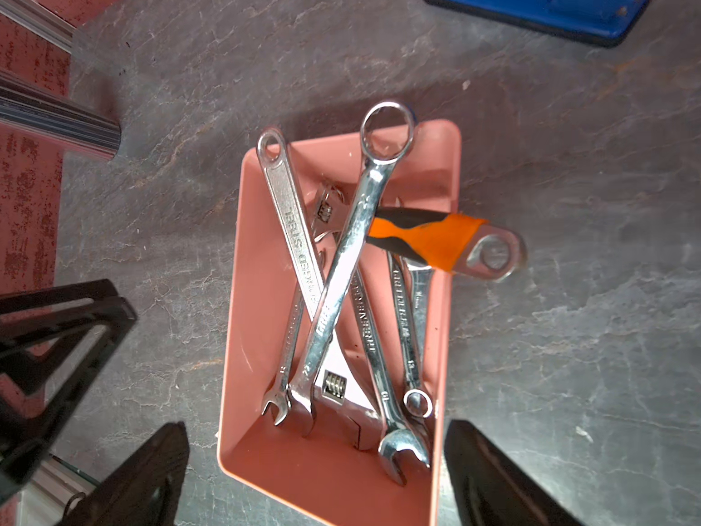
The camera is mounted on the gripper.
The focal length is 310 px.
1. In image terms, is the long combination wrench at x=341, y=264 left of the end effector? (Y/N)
N
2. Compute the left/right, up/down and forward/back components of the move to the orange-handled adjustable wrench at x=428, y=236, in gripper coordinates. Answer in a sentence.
Move the gripper 2.4 inches to the right, 1.2 inches up and 3.5 inches forward.
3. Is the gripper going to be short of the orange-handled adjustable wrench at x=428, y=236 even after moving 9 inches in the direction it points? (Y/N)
N
